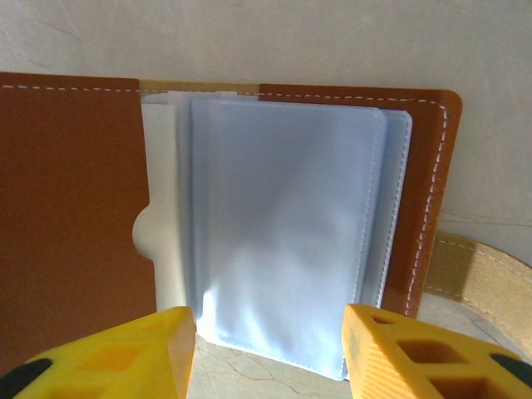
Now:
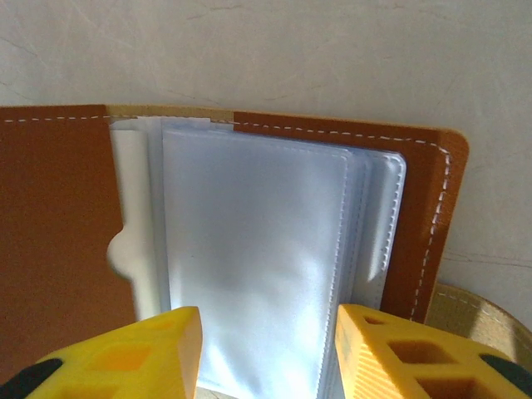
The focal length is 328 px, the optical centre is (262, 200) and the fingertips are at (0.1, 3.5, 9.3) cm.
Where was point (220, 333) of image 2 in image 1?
[253, 294]
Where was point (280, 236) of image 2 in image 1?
[314, 196]
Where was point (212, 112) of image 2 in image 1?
[238, 86]
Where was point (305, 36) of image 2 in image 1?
[336, 22]
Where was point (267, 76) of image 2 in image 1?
[300, 58]
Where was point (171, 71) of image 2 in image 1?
[210, 53]
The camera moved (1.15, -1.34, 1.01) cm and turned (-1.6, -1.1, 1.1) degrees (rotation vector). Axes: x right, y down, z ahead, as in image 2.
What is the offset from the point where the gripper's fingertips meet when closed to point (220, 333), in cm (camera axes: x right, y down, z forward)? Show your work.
In image 1: (253, 294)
Lens distortion: small
With the camera's turn undone = (253, 294) rotated by (1.6, 1.1, -1.1) degrees = (261, 284)
Parallax in y = 284 - 333 = -49 px
Pixels from centre = 284 - 200 = 84 px
Depth = (focal length * move down - pixels from centre * move ahead) / parallax = (328 * (-1.34) - 84 * 1.01) / (-49) = (-439.52 - 84.84) / (-49) = -524.36 / (-49) = 10.7 cm
Right of the camera = (x - centre x) * depth / focal length = (220 - 262) * 10.7 / 328 = -1.4 cm
Down from the camera = (y - centre y) * depth / focal length = (333 - 200) * 10.7 / 328 = 4.3 cm
From the fingertips = (right, down, depth) - fingertips = (-1.4, 4.3, 10.7) - (0.1, 3.5, 9.3) = (-1.5, 0.8, 1.4) cm
Is that point where the fingertips would close? maybe
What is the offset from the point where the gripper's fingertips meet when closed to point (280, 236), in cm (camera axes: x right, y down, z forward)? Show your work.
In image 1: (314, 196)
Lens distortion: small
With the camera's turn undone = (314, 196) rotated by (1.6, 1.1, -1.1) degrees = (320, 186)
Parallax in y = 186 - 236 = -50 px
Pixels from centre = 186 - 200 = -14 px
Depth = (focal length * move down - pixels from centre * move ahead) / parallax = (328 * (-1.34) - (-14) * 1.01) / (-50) = (-439.52 - (-14.14)) / (-50) = -425.38 / (-50) = 8.5 cm
Right of the camera = (x - centre x) * depth / focal length = (280 - 262) * 8.5 / 328 = 0.5 cm
Down from the camera = (y - centre y) * depth / focal length = (236 - 200) * 8.5 / 328 = 0.9 cm
From the fingertips = (right, down, depth) - fingertips = (0.5, 0.9, 8.5) - (0.1, 3.5, 9.3) = (0.4, -2.6, -0.8) cm
Is that point where the fingertips would close? no
